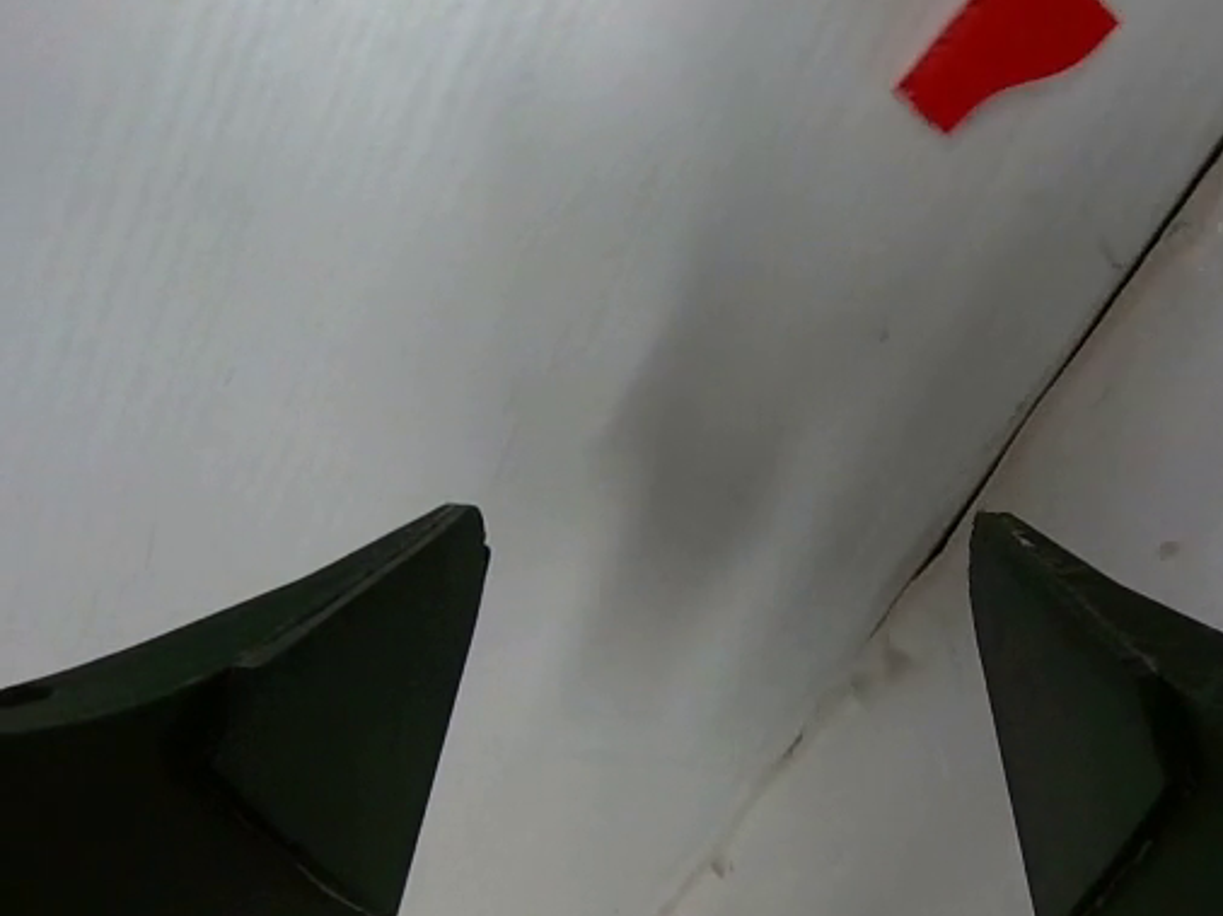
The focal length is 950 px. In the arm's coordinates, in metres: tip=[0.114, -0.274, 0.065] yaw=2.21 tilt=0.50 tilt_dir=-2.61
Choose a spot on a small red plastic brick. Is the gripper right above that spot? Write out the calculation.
Small red plastic brick: at (1033, 22)
Spot straight below the gripper: (717, 411)
Error right in the picture ≈ 0.053 m
Error up in the picture ≈ 0.074 m
Picture right, in the arm's axes = (cos(yaw), sin(yaw)) = (cos(2.21), sin(2.21)) = (-0.597, 0.803)
Picture up, in the arm's axes = (-sin(yaw), cos(yaw)) = (-0.803, -0.597)
Move = error right × picture right + error up × picture up = 0.053 × (-0.597, 0.803) + 0.074 × (-0.803, -0.597) = (-0.091, -0.002) m
Target = tip + move = (0.114, -0.274) + (-0.091, -0.002) = (0.023, -0.276) m
Length of the move = √((-0.091)² + (-0.002)²) = 0.091 m
Lined up (within 0.02 m)? 0.091 ≥ 0.02, so no
